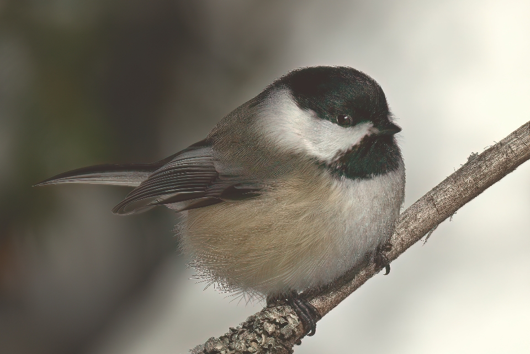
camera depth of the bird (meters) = 0.206
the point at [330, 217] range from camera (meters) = 0.200
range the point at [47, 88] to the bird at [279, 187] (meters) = 0.087
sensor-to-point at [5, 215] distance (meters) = 0.238
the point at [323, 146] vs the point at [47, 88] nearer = point at [323, 146]
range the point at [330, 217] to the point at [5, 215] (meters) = 0.110
